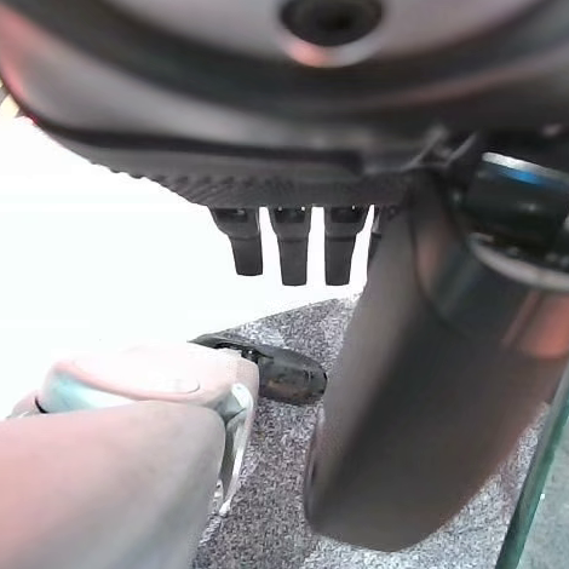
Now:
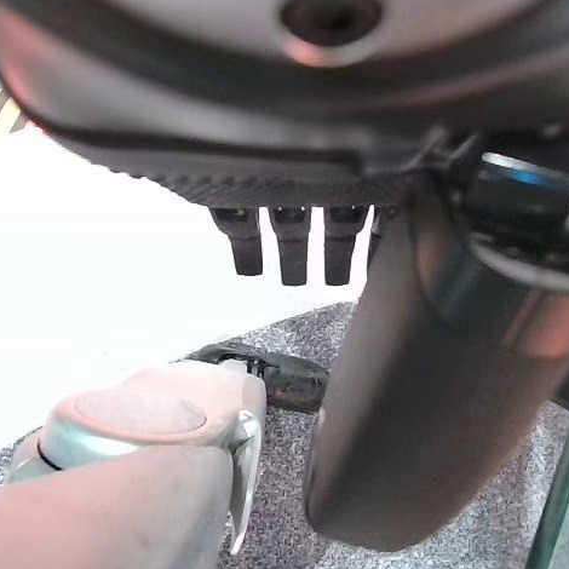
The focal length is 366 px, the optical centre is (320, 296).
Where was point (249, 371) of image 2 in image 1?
[244, 357]
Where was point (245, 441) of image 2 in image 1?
[237, 413]
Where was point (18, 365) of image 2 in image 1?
[12, 347]
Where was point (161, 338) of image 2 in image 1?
[157, 326]
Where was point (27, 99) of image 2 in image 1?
on the gripper
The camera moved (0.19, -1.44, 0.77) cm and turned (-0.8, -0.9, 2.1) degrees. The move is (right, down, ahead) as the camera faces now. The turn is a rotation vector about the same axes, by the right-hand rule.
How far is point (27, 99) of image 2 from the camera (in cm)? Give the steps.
Match in image 1: it moves with the camera, so can't triangulate
Depth by eye ~ 7.2 cm
